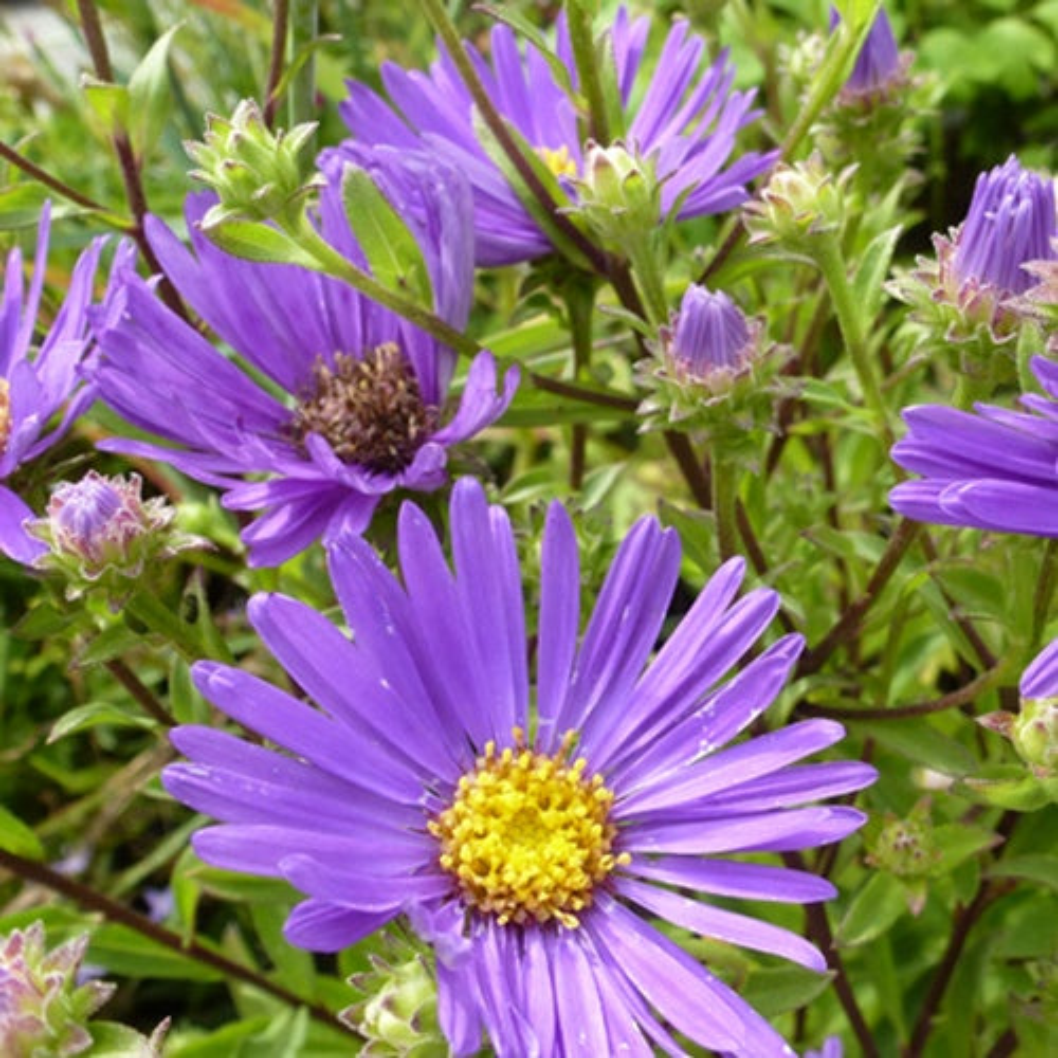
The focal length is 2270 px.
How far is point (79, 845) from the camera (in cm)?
26.0
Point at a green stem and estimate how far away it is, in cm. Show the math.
Location: (851, 324)
Endpoints: (822, 233), (889, 445)
Size in pixels = √((889 − 822)² + (445 − 233)²) = 222 px
Physical size ≈ 1.8 cm
Depth = focal length × physical size ÷ size in pixels = 2270 × 1.8 ÷ 222 = 18.4 cm
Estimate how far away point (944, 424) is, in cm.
15.8
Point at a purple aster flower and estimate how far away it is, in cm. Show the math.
Location: (553, 130)
Endpoints: (345, 121), (756, 113)
Size in pixels = √((756 − 345)² + (121 − 113)²) = 411 px
Physical size ≈ 3.7 cm
Depth = focal length × physical size ÷ size in pixels = 2270 × 3.7 ÷ 411 = 20.4 cm
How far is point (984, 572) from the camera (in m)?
0.181
